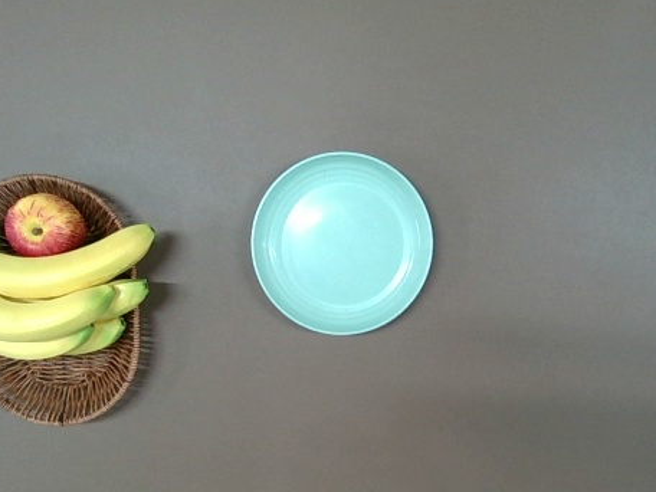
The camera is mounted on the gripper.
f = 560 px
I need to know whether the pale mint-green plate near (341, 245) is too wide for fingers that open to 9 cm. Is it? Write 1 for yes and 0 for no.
1

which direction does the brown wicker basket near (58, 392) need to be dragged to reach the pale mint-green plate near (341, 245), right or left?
Right

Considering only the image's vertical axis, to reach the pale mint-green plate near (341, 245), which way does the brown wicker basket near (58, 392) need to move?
Up

